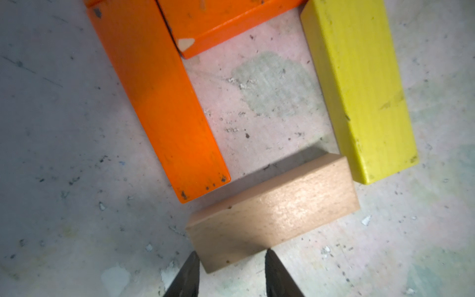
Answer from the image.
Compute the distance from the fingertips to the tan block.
Approx. 3.3 cm.

